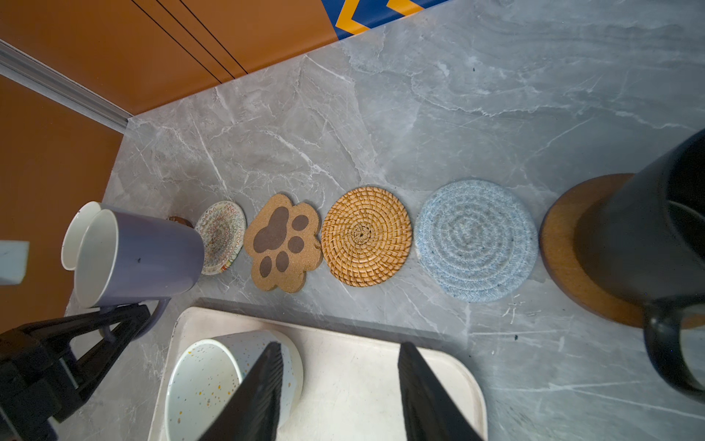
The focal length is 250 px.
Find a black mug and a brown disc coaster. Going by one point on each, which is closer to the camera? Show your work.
Black mug: at (635, 258), depth ≈ 13.7 cm
Brown disc coaster: at (365, 233), depth ≈ 27.9 cm
Depths: 13.7 < 27.9
Closer to the camera: black mug
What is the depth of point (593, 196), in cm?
20.0
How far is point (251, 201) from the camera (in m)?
0.370
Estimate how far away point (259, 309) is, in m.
0.314
